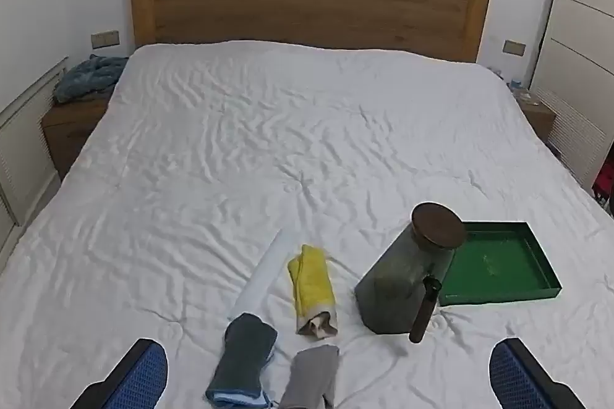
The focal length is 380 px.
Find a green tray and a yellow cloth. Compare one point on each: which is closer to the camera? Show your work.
Green tray: at (500, 264), depth ≈ 71.0 cm
Yellow cloth: at (308, 270), depth ≈ 60.4 cm
Depths: 60.4 < 71.0
Answer: yellow cloth
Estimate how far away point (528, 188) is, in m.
0.94
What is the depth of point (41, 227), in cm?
62.4
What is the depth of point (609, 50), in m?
1.22
